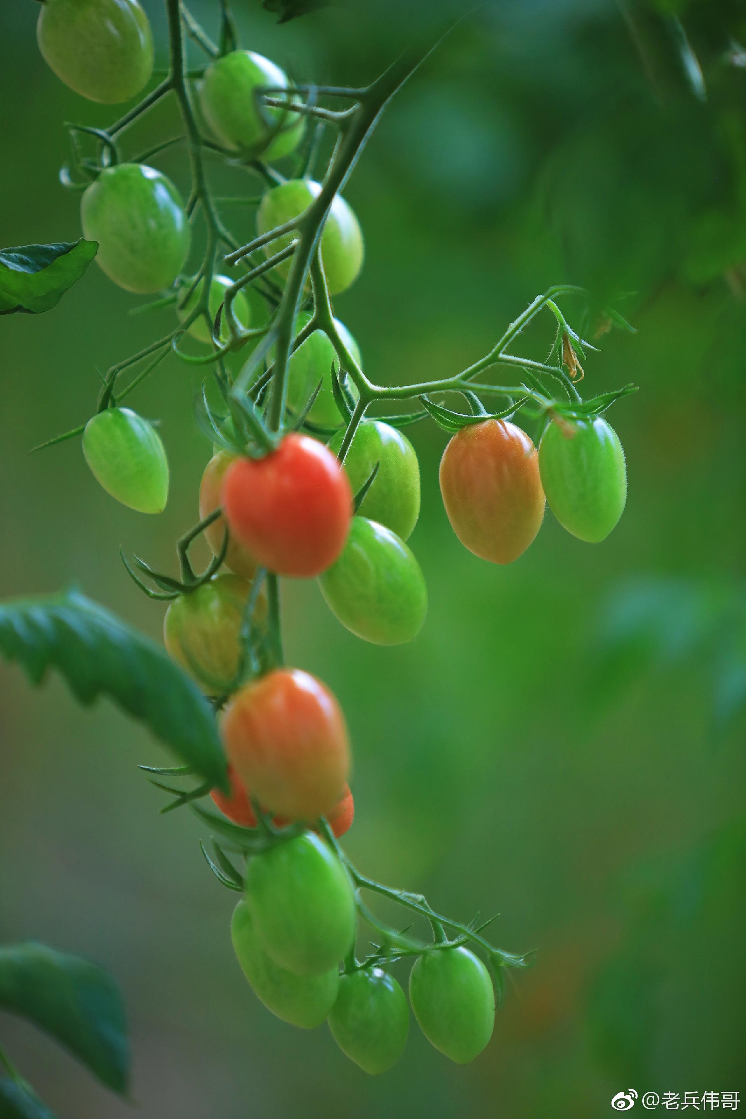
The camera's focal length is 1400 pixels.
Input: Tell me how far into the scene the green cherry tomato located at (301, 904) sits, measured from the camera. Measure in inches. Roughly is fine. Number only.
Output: 13
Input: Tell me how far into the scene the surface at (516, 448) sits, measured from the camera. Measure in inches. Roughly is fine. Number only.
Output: 15
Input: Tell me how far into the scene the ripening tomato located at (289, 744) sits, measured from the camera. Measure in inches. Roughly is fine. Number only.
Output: 12
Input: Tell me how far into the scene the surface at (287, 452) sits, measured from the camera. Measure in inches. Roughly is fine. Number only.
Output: 12
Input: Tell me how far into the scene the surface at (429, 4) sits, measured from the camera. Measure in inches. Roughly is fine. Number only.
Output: 11
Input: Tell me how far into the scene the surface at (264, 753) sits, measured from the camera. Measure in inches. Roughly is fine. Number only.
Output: 12
